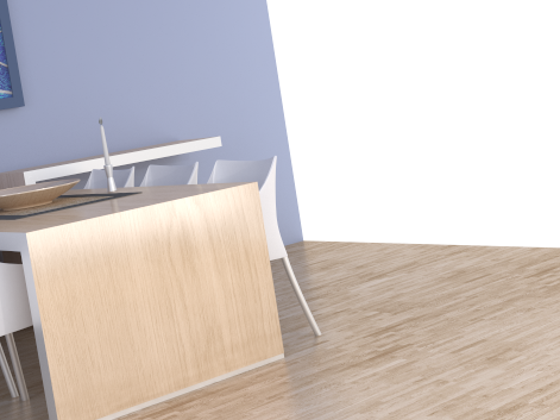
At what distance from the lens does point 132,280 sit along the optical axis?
12.6ft

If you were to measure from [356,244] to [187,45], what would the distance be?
169 cm

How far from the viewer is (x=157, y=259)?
390 cm

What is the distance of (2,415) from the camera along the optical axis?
4.06 m

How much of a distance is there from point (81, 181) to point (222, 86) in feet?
4.00

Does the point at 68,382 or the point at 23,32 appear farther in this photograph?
the point at 23,32

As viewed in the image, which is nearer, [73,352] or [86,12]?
[73,352]

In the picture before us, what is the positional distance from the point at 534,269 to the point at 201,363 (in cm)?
198

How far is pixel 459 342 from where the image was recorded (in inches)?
161

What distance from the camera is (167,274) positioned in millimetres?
3930

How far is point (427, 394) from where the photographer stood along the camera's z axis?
352 cm

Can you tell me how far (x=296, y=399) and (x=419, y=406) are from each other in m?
0.48

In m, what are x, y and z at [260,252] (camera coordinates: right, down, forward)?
(-0.08, 0.17, 4.20)

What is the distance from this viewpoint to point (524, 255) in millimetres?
5613

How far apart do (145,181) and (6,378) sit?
133cm

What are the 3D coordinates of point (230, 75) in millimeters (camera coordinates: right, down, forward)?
(-333, -895, 6982)

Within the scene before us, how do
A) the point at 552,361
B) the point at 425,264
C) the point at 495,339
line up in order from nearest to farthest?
1. the point at 552,361
2. the point at 495,339
3. the point at 425,264

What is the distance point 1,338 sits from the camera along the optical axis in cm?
556

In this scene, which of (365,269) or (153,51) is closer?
(365,269)

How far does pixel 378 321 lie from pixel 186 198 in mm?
1149

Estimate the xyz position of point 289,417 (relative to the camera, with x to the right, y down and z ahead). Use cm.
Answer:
(3, 68, 350)

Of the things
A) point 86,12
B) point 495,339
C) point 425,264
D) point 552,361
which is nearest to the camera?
point 552,361

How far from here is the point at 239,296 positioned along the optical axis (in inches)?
163
